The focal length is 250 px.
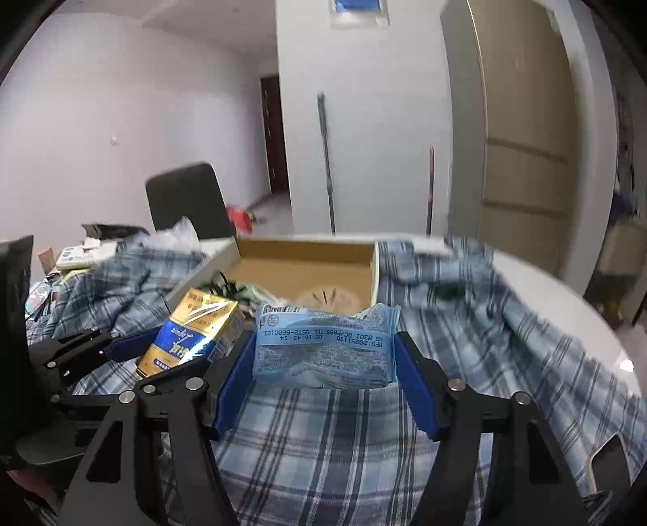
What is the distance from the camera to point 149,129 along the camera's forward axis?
1.463m

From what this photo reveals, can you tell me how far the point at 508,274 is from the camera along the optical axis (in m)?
0.338

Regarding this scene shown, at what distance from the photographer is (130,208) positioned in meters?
1.457

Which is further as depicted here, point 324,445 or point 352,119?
point 352,119

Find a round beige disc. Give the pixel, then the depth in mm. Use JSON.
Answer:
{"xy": [328, 297], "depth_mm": 292}

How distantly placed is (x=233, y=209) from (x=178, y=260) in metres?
2.351

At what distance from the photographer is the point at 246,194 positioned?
3.344 metres

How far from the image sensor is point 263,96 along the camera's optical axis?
332.5 cm

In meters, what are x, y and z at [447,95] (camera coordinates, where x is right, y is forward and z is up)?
(0.683, 0.974, 0.951)

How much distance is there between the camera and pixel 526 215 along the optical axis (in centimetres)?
76.4

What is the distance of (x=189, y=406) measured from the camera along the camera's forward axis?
61mm

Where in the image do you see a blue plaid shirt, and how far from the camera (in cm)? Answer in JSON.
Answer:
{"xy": [506, 324], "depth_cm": 20.3}

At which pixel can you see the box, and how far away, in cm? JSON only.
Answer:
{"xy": [307, 251], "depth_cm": 38.7}

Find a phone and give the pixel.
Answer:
[611,465]

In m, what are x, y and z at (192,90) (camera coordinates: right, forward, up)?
(-1.371, 1.841, 1.891)

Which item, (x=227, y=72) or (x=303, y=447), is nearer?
(x=303, y=447)

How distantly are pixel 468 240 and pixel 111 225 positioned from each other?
0.842m

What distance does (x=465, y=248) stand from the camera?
1.305 feet

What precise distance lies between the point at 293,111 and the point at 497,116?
1050mm

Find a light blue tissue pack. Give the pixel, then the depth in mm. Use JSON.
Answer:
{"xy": [324, 344], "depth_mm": 109}

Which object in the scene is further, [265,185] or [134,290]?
[265,185]

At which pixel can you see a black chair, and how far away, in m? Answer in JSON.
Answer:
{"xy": [186, 206], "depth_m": 0.994}

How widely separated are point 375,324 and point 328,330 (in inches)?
0.90
